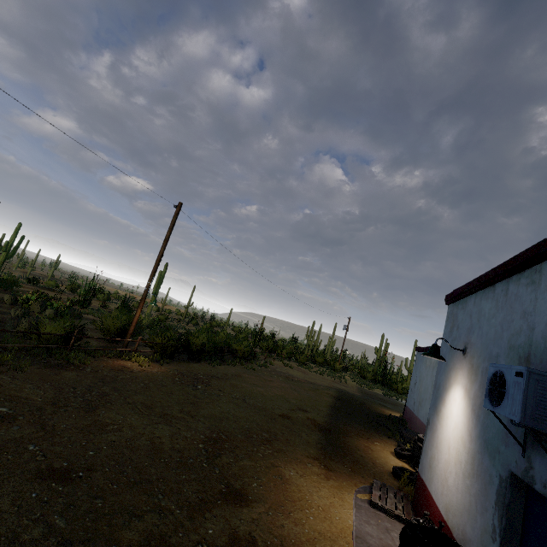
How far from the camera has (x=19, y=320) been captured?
444 inches

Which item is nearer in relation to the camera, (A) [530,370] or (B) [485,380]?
(A) [530,370]

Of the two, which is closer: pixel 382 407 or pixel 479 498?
pixel 479 498

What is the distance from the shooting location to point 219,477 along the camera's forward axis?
5.22 m

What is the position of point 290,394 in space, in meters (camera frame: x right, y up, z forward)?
(0.83, -6.04, 13.66)

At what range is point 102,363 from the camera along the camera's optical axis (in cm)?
1045

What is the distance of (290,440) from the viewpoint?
7.88 m

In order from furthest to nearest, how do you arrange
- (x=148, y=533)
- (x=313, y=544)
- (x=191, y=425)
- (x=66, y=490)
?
(x=191, y=425), (x=313, y=544), (x=66, y=490), (x=148, y=533)

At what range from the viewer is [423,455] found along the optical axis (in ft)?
20.6

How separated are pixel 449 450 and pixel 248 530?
3744 mm

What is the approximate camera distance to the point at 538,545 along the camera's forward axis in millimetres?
2818

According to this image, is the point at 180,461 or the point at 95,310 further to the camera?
the point at 95,310

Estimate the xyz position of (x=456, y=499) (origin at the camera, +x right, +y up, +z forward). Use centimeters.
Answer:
(290, -357, 432)

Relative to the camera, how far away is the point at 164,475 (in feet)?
15.7

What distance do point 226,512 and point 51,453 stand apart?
3.02 m

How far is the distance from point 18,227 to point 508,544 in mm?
36793

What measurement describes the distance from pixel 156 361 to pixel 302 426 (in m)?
7.46

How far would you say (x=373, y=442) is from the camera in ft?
33.4

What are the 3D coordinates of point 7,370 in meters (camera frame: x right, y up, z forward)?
(-7.27, -2.65, 7.46)

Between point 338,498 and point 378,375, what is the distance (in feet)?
128

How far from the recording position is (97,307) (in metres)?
39.6

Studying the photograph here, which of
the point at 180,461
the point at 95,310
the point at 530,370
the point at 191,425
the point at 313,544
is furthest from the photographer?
the point at 95,310

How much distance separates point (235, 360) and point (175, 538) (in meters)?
16.8
